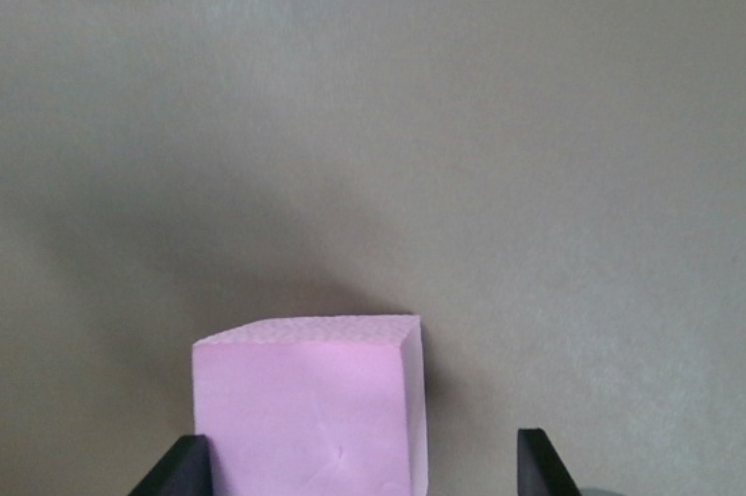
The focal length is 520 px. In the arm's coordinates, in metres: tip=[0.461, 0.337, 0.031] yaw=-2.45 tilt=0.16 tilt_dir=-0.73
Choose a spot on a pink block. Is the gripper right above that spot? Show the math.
Pink block: pixel (310, 414)
Spot straight below the gripper: (365, 438)
Gap right in the image ≈ -0.013 m
Gap up in the image ≈ 0.014 m
Image right, in the arm's axes = (cos(yaw), sin(yaw)) = (cos(-2.45), sin(-2.45)) = (-0.770, -0.638)
Image up, in the arm's axes = (-sin(yaw), cos(yaw)) = (0.638, -0.770)
Move = gap right × image right + gap up × image up = -0.013 × (-0.770, -0.638) + 0.014 × (0.638, -0.770) = (0.019, -0.002) m
New position = tip + move = (0.461, 0.337) + (0.019, -0.002) = (0.480, 0.335) m
Distance to move = √(0.019² + (-0.002)²) = 0.019 m
Lined up (within 0.02 m)? 0.019 < 0.02, so yes
